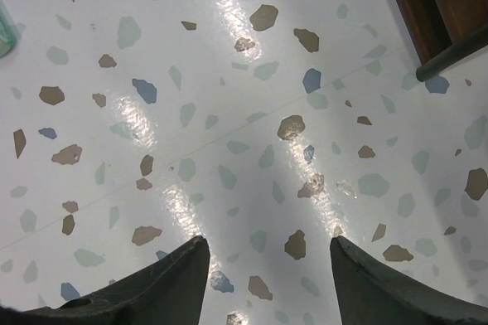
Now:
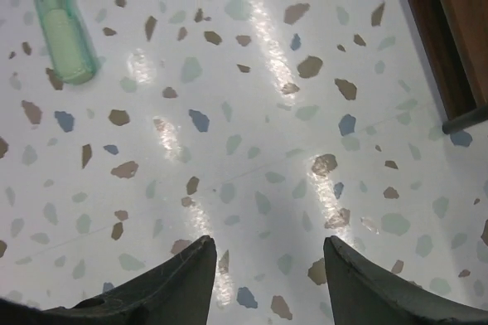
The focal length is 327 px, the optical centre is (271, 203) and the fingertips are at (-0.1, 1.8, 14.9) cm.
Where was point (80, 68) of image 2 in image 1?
out of view
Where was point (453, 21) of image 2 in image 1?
out of view
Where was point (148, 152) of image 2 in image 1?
[92, 133]
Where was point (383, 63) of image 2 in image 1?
[345, 6]
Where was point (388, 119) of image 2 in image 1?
[357, 70]
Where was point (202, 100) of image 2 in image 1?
[146, 67]
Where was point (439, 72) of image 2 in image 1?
[408, 11]
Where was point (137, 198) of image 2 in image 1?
[85, 186]
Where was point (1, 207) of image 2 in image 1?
out of view
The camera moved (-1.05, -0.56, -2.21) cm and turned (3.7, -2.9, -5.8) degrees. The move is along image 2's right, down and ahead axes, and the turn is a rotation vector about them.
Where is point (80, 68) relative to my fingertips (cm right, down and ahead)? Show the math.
Match in image 1: out of view, so can't triangulate
Depth by eye ≈ 23.0 cm
Right of the camera ≈ -13.6 cm
Down from the camera ≈ -9.7 cm
From the fingertips = (right, down, depth) - fingertips = (-13.6, -9.7, 23.0) - (-0.1, 1.8, 14.9) = (-13.5, -11.5, 8.1) cm
Is that point where the fingertips would close? no
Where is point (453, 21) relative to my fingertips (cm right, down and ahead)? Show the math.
Match in image 1: out of view, so can't triangulate
Depth by eye ≈ 18.8 cm
Right of the camera ≈ 10.6 cm
Down from the camera ≈ -10.7 cm
From the fingertips = (right, down, depth) - fingertips = (10.6, -10.7, 18.8) - (-0.1, 1.8, 14.9) = (10.7, -12.5, 3.9) cm
Is that point where the fingertips would close? no
